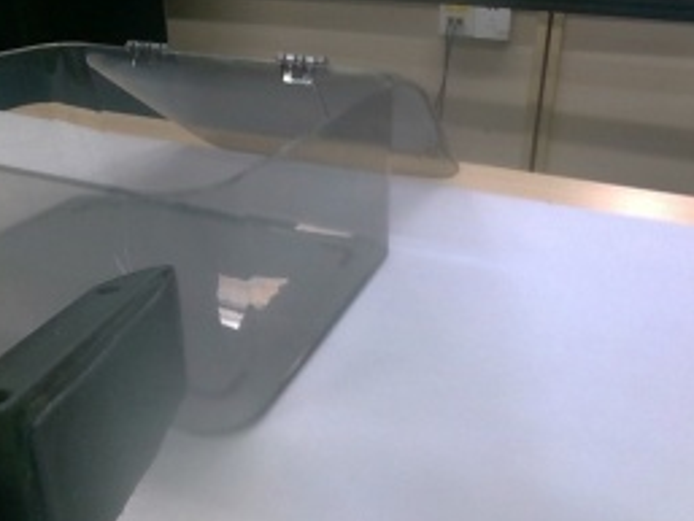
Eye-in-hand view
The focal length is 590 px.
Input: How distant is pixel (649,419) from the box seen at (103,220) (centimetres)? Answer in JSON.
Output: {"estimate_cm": 20.4}
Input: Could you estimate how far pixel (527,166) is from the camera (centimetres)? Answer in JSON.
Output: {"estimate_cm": 149.3}
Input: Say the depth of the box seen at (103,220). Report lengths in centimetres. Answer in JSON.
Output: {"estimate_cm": 18.6}
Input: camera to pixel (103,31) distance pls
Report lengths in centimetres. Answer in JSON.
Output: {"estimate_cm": 136.7}
